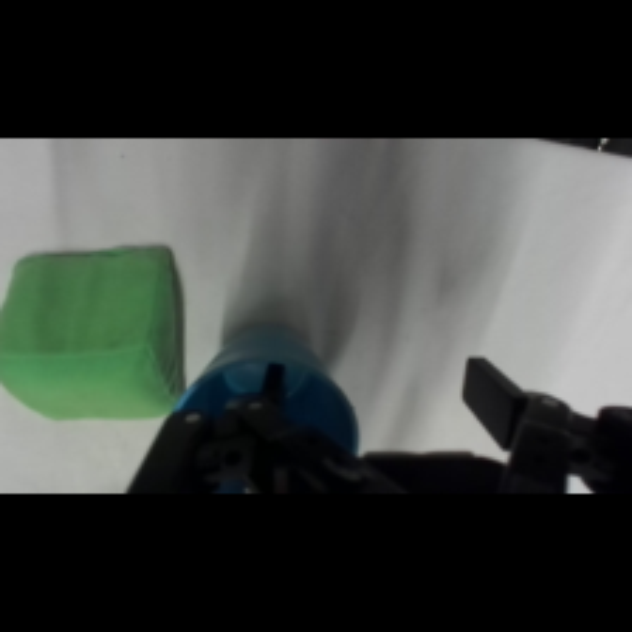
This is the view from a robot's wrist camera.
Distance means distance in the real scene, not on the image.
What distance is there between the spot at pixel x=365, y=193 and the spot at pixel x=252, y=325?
Straight-line distance, the spot at pixel x=365, y=193 to the spot at pixel x=252, y=325: 10.2 centimetres.
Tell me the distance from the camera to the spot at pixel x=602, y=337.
The distance between the lens and the spot at pixel x=602, y=337 is 23.4 centimetres.
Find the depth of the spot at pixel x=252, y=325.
The spot at pixel x=252, y=325 has a depth from the camera of 20.8 centimetres.
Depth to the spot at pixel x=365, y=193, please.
In this image, the depth of the spot at pixel x=365, y=193 is roughly 19.4 centimetres.
